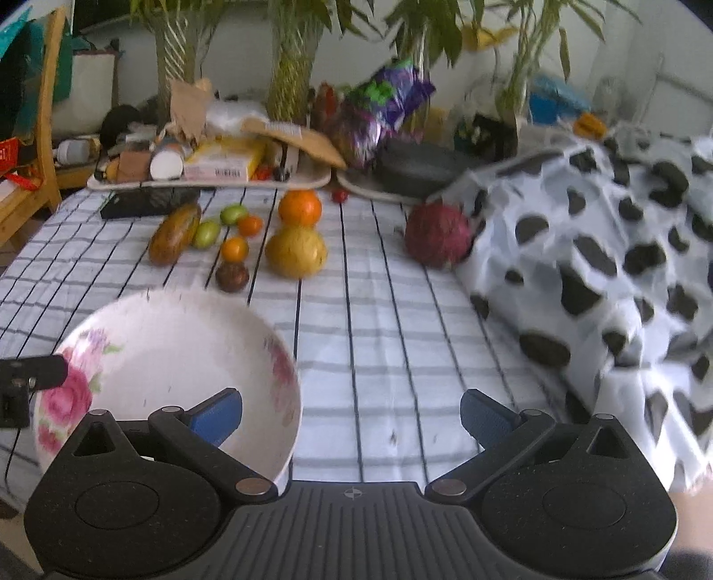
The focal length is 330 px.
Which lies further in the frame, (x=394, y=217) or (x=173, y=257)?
(x=394, y=217)

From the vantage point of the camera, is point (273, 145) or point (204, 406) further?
point (273, 145)

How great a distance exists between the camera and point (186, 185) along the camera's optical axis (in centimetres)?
42.8

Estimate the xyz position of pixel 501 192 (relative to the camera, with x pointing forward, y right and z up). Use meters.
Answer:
(0.376, 0.189, 0.150)

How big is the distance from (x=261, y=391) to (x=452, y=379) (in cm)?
15.8

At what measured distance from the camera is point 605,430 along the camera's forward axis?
6.8 centimetres

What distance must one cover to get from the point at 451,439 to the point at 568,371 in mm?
126

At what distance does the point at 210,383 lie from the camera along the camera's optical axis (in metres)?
0.230

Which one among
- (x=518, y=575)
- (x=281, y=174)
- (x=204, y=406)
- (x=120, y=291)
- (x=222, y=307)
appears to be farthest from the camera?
(x=281, y=174)

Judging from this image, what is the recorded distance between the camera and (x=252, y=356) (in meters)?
0.244

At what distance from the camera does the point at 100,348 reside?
0.710 ft

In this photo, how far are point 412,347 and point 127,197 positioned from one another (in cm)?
44.1

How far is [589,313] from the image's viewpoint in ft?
0.820

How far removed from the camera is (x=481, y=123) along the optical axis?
0.519 metres

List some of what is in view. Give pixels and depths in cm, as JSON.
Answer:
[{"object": "cow-print cloth", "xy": [615, 286], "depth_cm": 30.5}]

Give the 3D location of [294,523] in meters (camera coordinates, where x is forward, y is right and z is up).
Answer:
(0.047, -0.010, -0.035)

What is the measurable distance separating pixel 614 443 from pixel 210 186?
0.527m

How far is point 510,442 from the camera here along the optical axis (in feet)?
0.231
